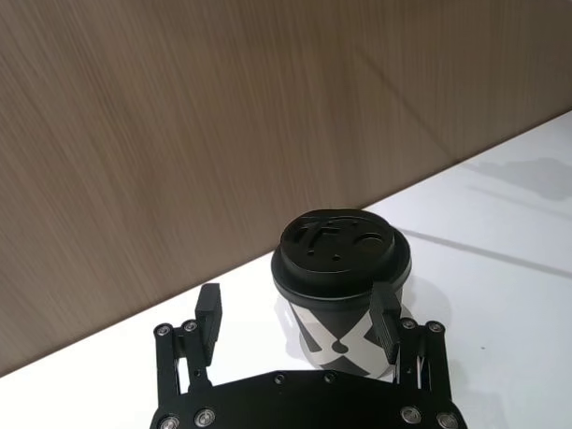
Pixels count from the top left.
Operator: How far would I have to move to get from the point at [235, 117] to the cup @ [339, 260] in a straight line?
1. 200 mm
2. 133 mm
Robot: 1. 200 mm
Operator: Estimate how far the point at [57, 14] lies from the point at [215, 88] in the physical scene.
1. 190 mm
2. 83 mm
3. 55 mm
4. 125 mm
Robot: 4. 125 mm
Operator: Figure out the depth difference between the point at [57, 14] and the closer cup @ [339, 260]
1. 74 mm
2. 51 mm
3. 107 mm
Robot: 2. 51 mm
